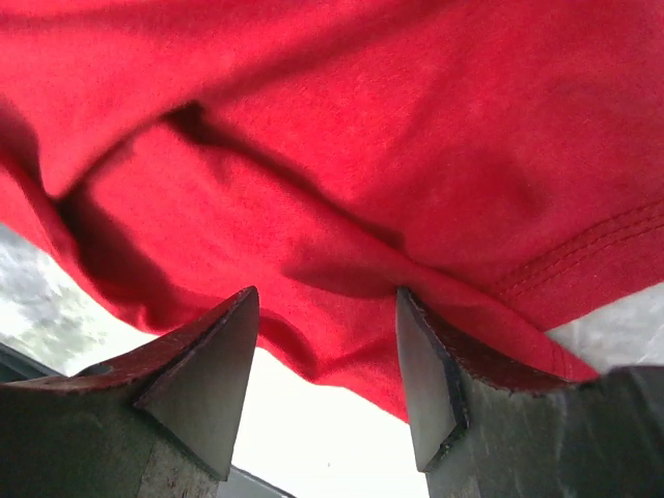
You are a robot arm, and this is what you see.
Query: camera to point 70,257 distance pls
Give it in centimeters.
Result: 21.0
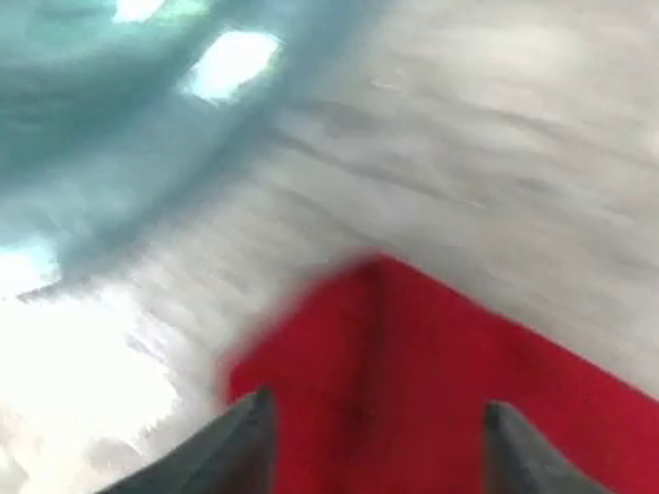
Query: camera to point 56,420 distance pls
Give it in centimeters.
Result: 20.7
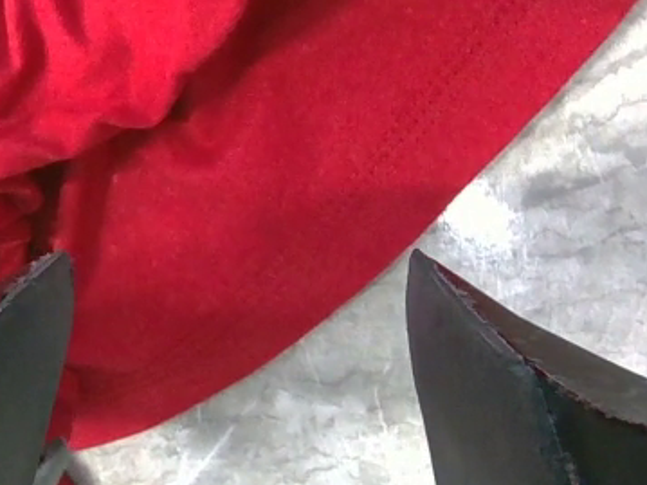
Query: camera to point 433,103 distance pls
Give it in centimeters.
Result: 17.8
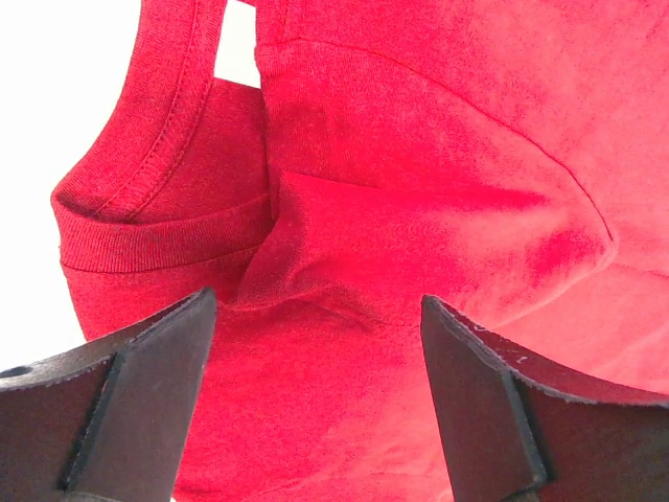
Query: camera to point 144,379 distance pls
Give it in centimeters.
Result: 9.5
